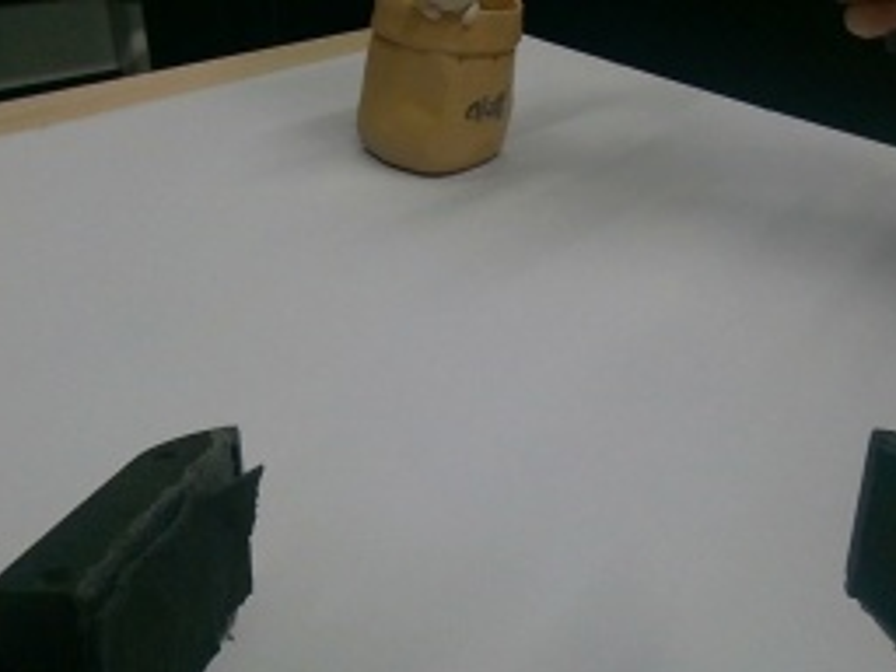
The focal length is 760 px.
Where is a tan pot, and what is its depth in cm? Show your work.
Location: (439, 64)
Opposite edges: (366, 75), (512, 92)
Apparent span = √((512 − 366)² + (92 − 75)²) = 147 px
Real span ≈ 7.4 cm
Distance = focal length × real span / apparent span = 760 × 7.4 / 147 = 38.3 cm
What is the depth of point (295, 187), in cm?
36.2
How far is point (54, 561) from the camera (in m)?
0.066
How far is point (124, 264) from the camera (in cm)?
29.5
